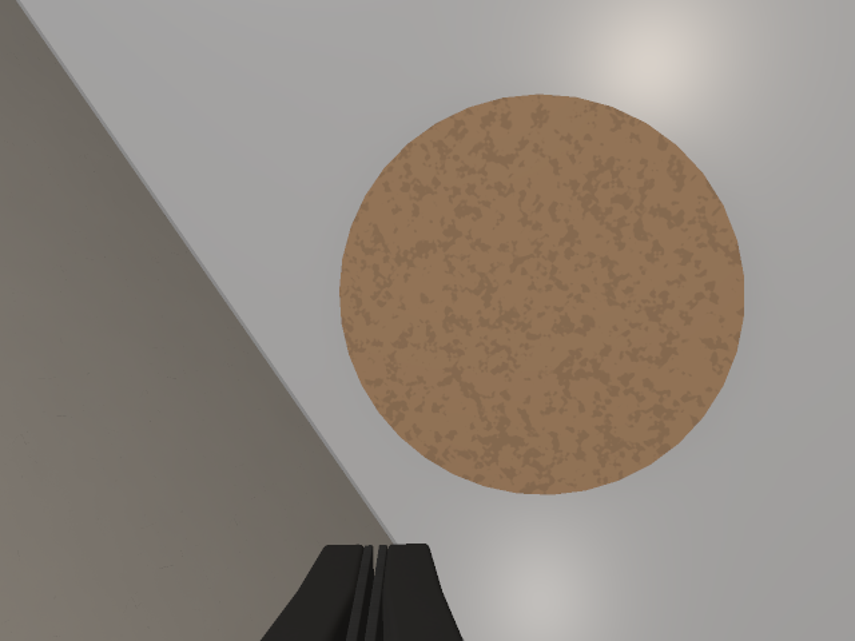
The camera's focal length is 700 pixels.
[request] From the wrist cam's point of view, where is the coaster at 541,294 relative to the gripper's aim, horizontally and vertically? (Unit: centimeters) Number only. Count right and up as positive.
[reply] +3.3, +5.0
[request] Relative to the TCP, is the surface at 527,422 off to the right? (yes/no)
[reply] yes
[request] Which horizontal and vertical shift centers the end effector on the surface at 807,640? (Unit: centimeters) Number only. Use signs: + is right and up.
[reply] +8.9, -2.2
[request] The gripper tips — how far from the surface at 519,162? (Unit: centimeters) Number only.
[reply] 8.7
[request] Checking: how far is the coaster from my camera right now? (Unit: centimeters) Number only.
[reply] 14.7
